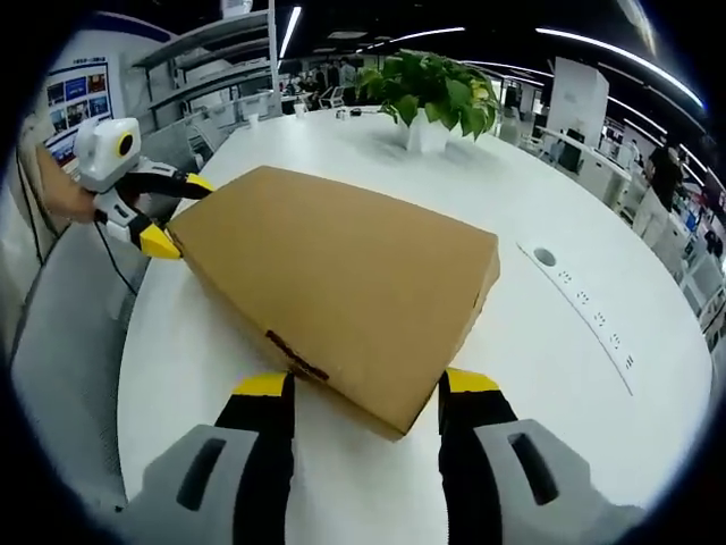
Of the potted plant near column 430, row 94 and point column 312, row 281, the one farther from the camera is the potted plant near column 430, row 94.
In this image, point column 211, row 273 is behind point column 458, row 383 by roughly 2.2 inches.
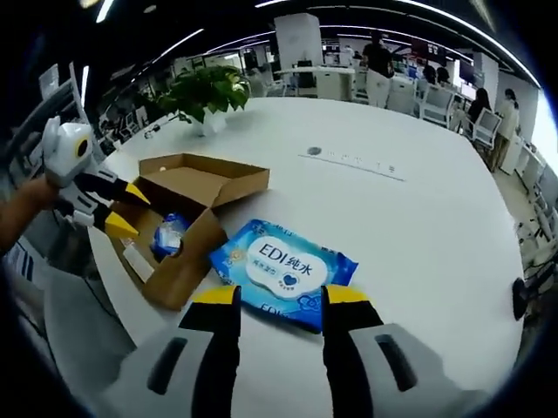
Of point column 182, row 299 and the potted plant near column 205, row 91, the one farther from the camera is the potted plant near column 205, row 91.
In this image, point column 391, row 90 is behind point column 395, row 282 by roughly 64.7 inches.
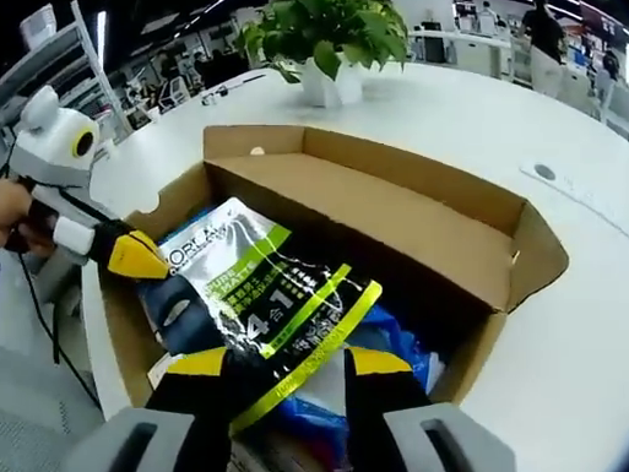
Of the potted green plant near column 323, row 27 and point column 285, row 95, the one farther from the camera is point column 285, row 95.
